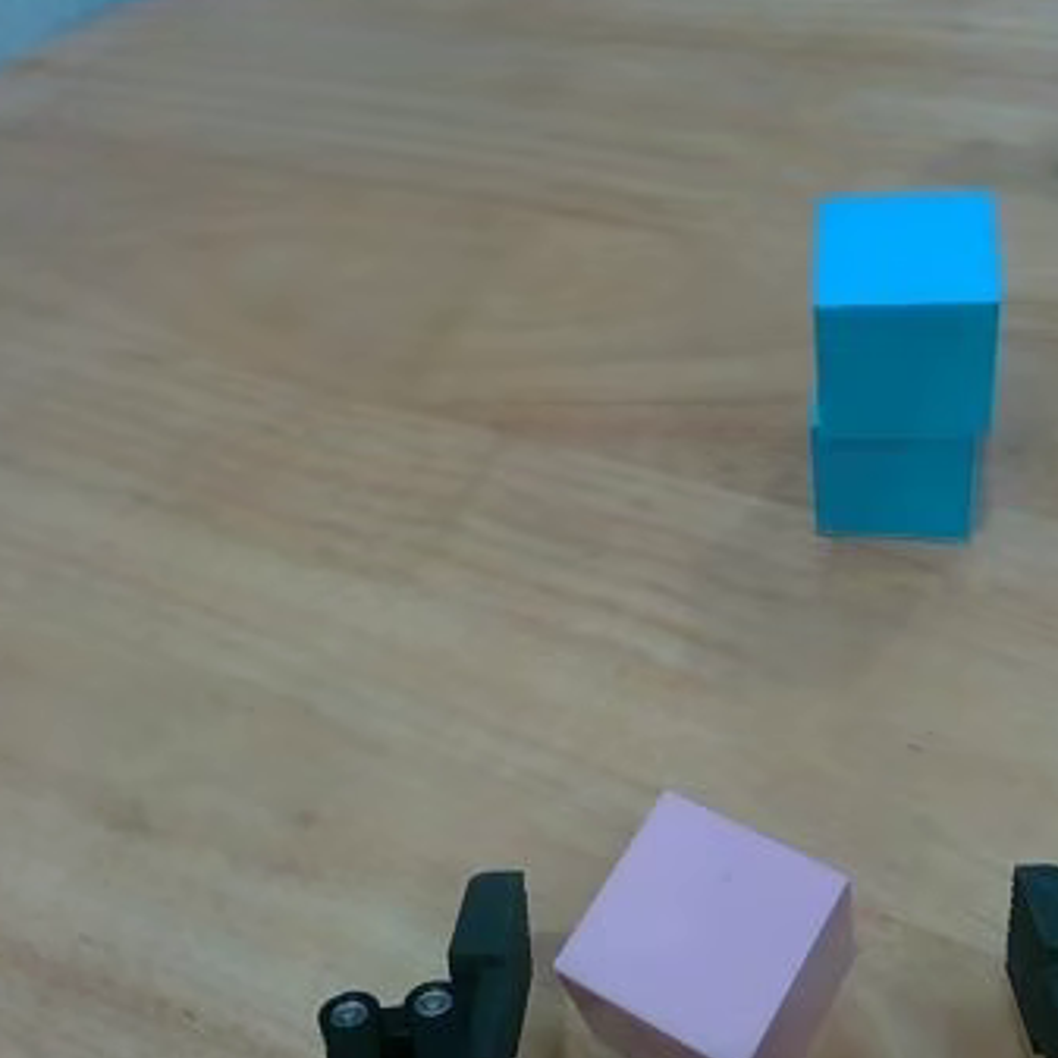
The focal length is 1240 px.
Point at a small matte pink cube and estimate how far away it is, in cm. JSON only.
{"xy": [707, 937], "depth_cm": 16.5}
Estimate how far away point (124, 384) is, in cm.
30.3
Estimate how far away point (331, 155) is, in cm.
35.8
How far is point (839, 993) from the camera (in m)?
0.188
